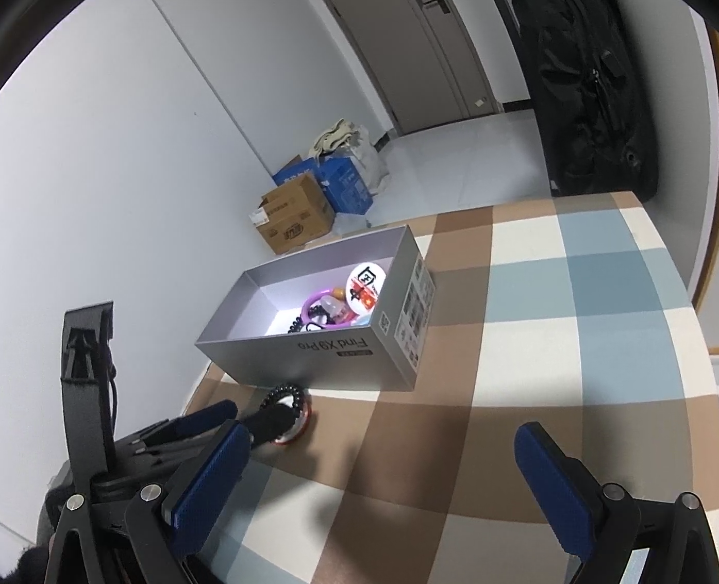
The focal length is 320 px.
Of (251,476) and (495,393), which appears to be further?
(251,476)

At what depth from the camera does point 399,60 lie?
1914 mm

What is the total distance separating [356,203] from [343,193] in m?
0.099

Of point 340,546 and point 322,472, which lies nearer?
point 340,546

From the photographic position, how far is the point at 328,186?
1.284 meters

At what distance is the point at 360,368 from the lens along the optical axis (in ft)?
0.612

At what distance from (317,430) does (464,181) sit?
134.8cm

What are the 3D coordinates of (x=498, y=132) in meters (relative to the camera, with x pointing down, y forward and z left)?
(-0.999, 1.635, -0.811)

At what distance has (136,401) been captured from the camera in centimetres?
79.0

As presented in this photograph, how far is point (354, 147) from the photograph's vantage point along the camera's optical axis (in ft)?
4.705

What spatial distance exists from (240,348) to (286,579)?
0.162 meters

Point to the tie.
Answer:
(288,401)

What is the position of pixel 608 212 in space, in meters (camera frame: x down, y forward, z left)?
(-0.080, 0.212, -0.216)

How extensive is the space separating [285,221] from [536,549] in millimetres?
1205

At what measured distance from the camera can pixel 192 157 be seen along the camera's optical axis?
1.024m

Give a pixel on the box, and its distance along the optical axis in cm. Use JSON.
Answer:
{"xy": [324, 354], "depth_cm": 18.7}

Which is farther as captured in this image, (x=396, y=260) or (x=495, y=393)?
(x=396, y=260)

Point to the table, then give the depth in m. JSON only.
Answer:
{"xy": [607, 293], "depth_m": 0.163}

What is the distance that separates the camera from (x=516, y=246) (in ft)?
0.794

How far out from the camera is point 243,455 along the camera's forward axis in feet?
0.301
